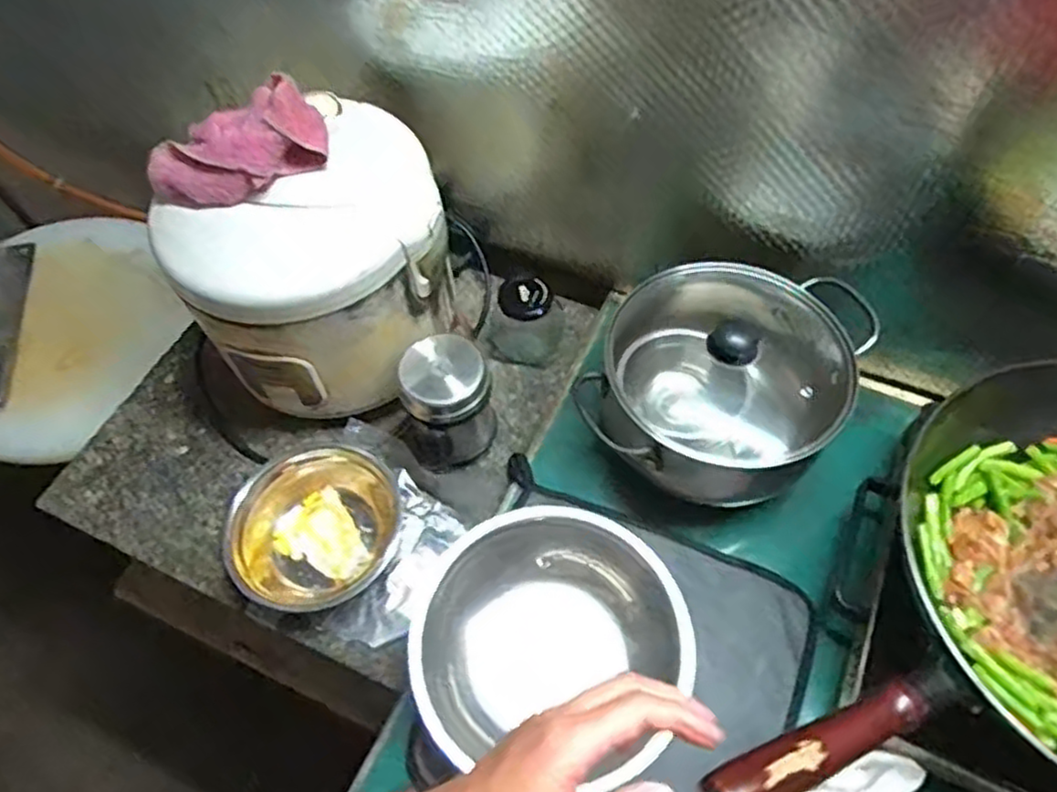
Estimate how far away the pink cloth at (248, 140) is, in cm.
60.0
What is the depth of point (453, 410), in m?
0.665
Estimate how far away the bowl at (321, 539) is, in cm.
69.8
